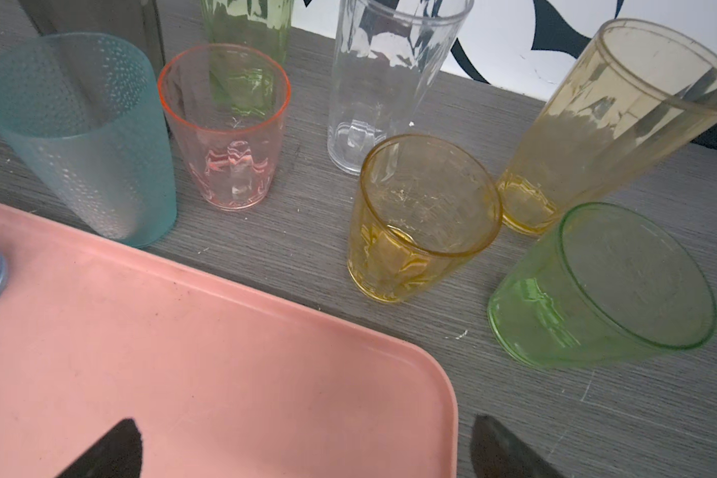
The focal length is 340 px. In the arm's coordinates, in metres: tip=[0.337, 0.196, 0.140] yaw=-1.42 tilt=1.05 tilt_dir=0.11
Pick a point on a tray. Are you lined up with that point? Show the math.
Tray: at (212, 352)
Going straight down, the gripper lands at: (290, 456)
Error right in the image ≈ -0.052 m
Error up in the image ≈ 0.055 m
Image right, in the arm's axes = (cos(yaw), sin(yaw)) = (cos(-1.42), sin(-1.42)) = (0.150, -0.989)
Image up, in the arm's axes = (-sin(yaw), cos(yaw)) = (0.989, 0.150)
Move = error right × image right + error up × image up = -0.052 × (0.150, -0.989) + 0.055 × (0.989, 0.150) = (0.047, 0.060) m
Target = tip + move = (0.337, 0.196) + (0.047, 0.060) = (0.384, 0.256) m
Length of the move = √(0.047² + 0.060²) = 0.076 m
Lined up (within 0.02 m)? 0.076 ≥ 0.02, so no
